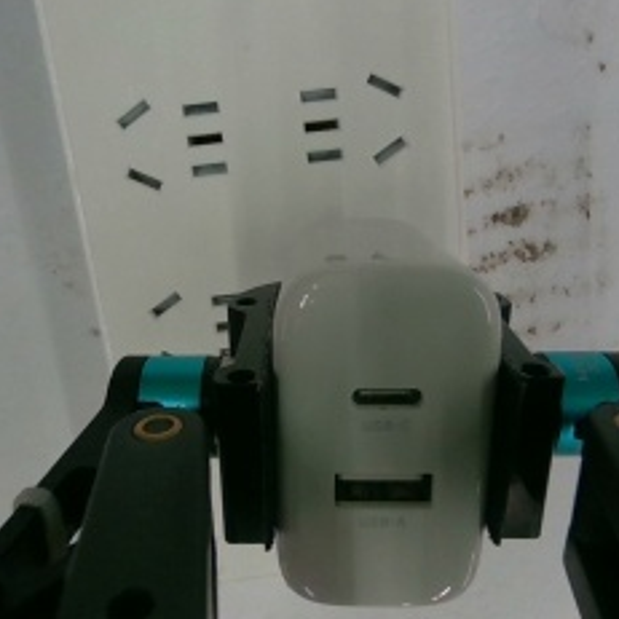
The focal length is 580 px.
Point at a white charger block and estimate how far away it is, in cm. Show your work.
Pixel: (387, 317)
Edges: (280, 415), (489, 415)
Size in the image = 489 − 280 = 209 px
True size ≈ 2.9 cm
Depth = focal length × true size ÷ size in the image = 580 × 2.9 ÷ 209 = 8.0 cm
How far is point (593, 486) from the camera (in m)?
0.069
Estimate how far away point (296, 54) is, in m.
0.122
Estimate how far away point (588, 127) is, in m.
0.156
